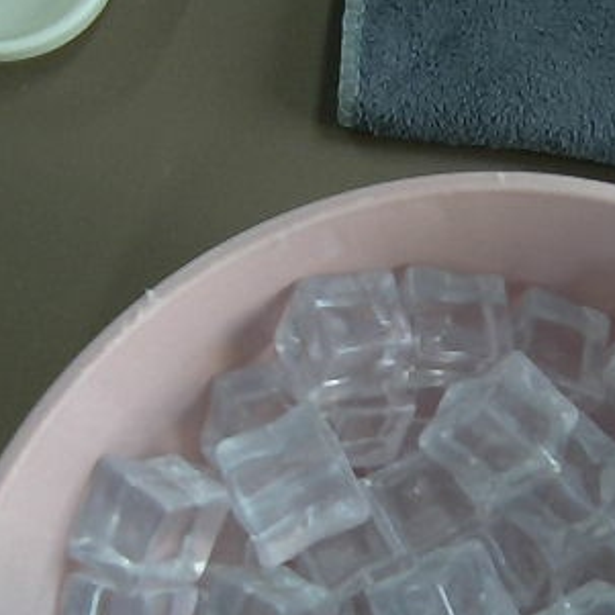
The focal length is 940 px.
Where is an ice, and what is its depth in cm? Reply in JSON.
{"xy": [150, 515], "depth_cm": 19.5}
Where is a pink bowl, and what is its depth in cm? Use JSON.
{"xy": [609, 244], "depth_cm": 20.1}
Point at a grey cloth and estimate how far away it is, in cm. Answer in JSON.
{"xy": [569, 19], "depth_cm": 27.9}
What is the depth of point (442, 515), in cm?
21.4
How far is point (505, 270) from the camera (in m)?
0.212
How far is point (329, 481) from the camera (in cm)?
20.6
